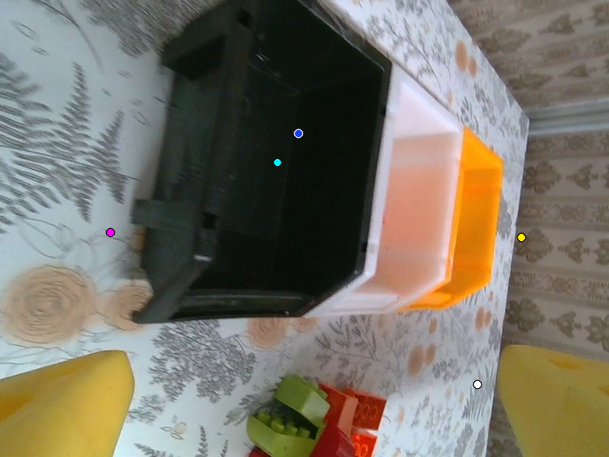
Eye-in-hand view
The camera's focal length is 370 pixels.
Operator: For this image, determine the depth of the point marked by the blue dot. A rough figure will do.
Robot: ~11 in
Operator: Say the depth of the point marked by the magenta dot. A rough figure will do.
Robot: ~8 in
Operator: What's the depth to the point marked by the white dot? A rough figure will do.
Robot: ~25 in
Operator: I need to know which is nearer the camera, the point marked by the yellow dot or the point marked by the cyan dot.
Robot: The point marked by the cyan dot
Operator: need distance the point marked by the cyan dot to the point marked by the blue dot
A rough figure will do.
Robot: ~1 in
